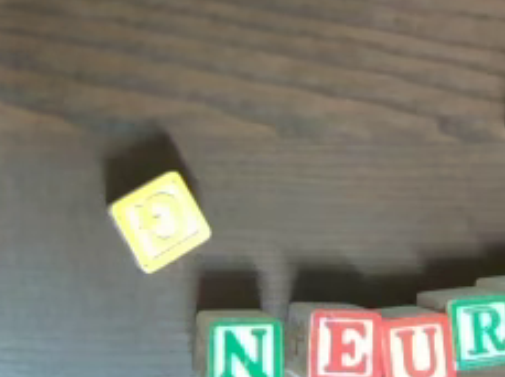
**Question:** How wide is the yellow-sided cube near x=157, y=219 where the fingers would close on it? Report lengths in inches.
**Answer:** Close to 1.2 in.

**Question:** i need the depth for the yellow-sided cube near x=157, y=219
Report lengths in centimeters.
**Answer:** Close to 27.8 cm.

